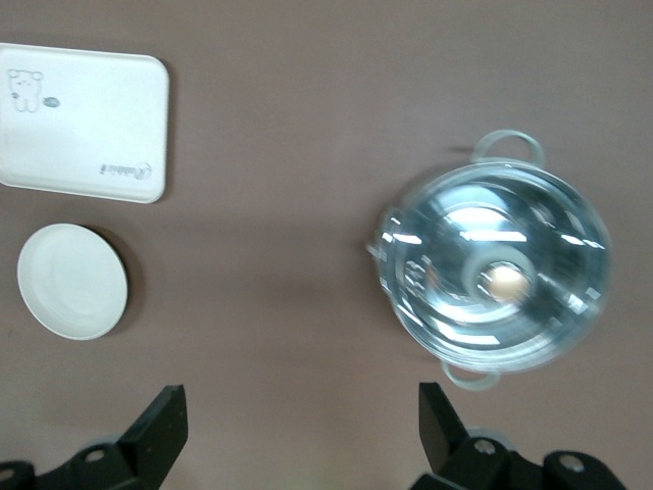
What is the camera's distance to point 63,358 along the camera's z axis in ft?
2.330

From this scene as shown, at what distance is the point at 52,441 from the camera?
0.747 m

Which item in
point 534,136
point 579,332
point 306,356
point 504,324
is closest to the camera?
point 579,332

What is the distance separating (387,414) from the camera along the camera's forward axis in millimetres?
634

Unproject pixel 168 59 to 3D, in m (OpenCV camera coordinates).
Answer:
(-0.240, -0.280, 0.588)

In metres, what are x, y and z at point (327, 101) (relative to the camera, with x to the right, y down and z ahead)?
(-0.003, -0.208, 0.565)

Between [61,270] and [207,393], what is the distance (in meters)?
0.329

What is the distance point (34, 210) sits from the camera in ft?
2.184

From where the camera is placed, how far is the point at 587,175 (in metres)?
0.531

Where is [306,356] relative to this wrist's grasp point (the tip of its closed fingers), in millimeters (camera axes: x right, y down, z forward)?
(-26, 118, 474)

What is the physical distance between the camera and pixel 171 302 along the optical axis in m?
0.657

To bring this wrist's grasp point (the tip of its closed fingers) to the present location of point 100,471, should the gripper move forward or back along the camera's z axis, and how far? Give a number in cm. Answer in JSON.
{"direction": "back", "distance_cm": 6.7}

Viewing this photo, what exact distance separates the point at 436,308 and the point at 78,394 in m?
0.664

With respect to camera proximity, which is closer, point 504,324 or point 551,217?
point 551,217

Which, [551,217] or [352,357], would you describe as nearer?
[551,217]

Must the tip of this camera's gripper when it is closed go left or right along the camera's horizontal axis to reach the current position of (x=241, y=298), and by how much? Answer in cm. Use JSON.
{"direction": "left", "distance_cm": 13.1}

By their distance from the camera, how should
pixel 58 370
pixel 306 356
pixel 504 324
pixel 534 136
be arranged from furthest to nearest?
1. pixel 58 370
2. pixel 306 356
3. pixel 534 136
4. pixel 504 324

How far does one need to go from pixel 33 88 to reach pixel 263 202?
16.28 inches

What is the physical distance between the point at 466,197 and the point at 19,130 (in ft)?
2.312

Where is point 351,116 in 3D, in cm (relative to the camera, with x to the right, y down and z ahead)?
(3.2, -18.5, 56.4)

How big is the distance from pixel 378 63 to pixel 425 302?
0.333 meters

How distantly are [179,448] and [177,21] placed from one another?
61.8 cm

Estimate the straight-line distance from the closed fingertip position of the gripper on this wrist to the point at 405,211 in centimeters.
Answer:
35.7

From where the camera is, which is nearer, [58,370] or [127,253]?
[127,253]

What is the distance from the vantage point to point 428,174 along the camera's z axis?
562 mm

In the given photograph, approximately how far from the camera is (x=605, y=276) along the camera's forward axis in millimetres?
442

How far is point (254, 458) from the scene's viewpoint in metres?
0.686
